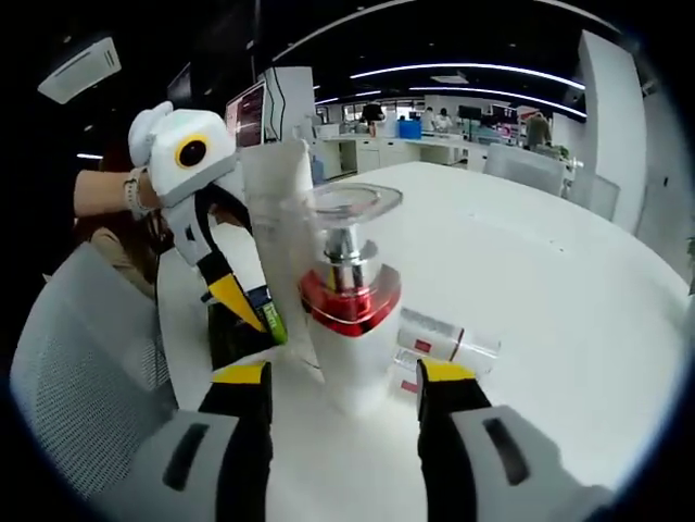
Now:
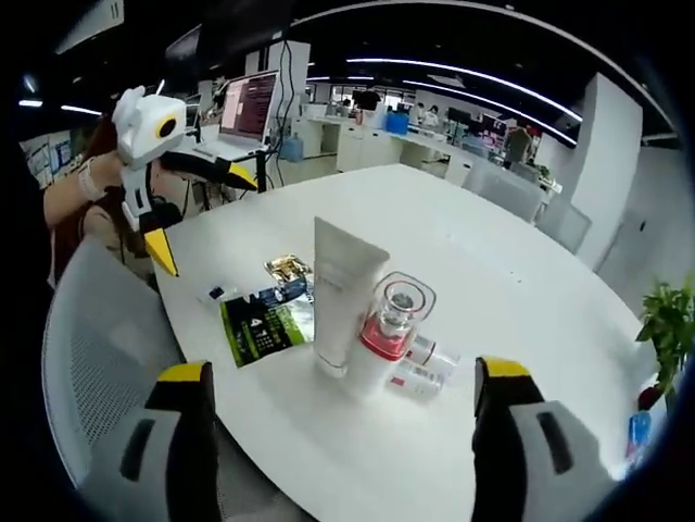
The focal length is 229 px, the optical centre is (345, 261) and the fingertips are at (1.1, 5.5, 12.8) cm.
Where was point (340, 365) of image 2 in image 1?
[319, 365]
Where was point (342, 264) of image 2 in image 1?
[265, 191]
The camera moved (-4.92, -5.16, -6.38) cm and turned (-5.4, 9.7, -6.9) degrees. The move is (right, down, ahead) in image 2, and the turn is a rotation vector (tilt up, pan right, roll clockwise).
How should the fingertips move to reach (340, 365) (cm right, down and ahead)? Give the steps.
In image 1: (319, 365)
Lens distortion: small
Without the rotation = (319, 365) rotated by (5.4, -9.7, 6.9) degrees = (269, 337)
Shift in x = 269 - 340 = -71 px
Pixels from centre = 269 - 345 = -76 px
Depth = (focal length × move right - pixels from centre × move ahead) / shift = (229 × (-4.92) - (-76) × (-6.38)) / (-71) = (-1126.68 - 484.88) / (-71) = -1611.56 / (-71) = 22.7 cm
Right of the camera ≈ -0.5 cm
Down from the camera ≈ 11.3 cm
From the fingertips = (right, down, depth) - fingertips = (-0.5, 11.3, 22.7) - (1.1, 5.5, 12.8) = (-1.6, 5.8, 9.9) cm
Between the fingers? no
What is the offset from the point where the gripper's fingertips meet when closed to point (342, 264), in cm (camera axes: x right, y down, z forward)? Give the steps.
In image 1: (265, 191)
Lens distortion: small
Without the rotation = (265, 191) rotated by (5.4, -9.7, 6.9) degrees = (226, 147)
Shift in y = 147 - 264 = -117 px
Pixels from centre = 147 - 261 = -114 px
Depth = (focal length × move down - pixels from centre × move ahead) / shift = (229 × (-5.16) - (-114) × (-6.38)) / (-117) = (-1181.64 - 727.32) / (-117) = -1908.96 / (-117) = 16.3 cm
Right of the camera = (x - centre x) × depth / focal length = (342 - 345) × 16.3 / 229 = -0.2 cm
Down from the camera = (y - centre y) × depth / focal length = (264 - 261) × 16.3 / 229 = 0.2 cm
From the fingertips = (right, down, depth) - fingertips = (-0.2, 0.2, 16.3) - (1.1, 5.5, 12.8) = (-1.3, -5.3, 3.5) cm
Between the fingers? no
